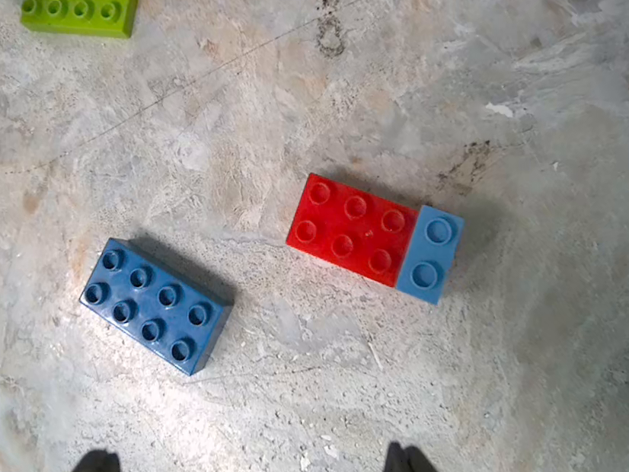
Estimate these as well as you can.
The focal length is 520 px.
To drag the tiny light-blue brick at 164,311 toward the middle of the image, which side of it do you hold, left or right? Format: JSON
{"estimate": "right"}

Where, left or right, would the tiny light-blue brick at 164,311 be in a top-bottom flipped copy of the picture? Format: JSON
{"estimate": "left"}

